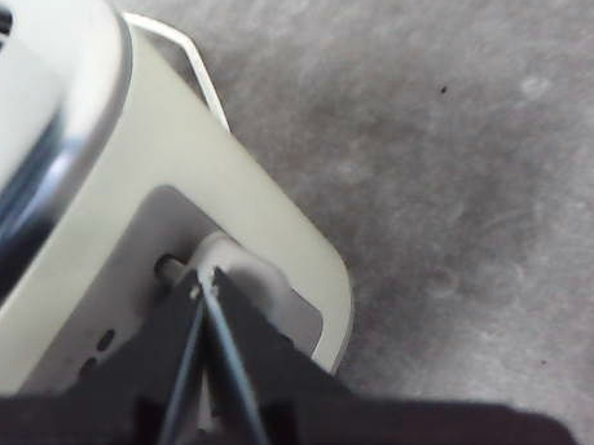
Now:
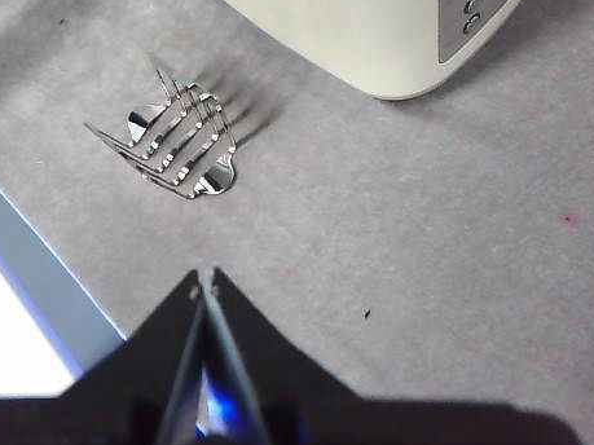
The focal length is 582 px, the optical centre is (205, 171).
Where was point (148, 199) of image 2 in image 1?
out of view
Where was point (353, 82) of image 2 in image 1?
out of view
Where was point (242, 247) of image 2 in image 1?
out of view
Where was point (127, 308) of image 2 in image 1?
out of view
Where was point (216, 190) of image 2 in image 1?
out of view
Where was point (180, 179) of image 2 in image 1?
out of view
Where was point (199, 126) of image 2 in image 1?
out of view
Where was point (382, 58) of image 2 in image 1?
out of view
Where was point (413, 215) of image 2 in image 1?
out of view
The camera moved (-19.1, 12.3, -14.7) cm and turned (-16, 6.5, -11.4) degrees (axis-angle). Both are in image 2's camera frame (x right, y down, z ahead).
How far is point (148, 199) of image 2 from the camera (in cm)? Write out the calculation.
Match in image 1: out of view, so can't triangulate
Depth ≈ 46.8 cm
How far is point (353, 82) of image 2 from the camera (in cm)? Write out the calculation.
Match in image 1: out of view, so can't triangulate
Depth ≈ 40.7 cm
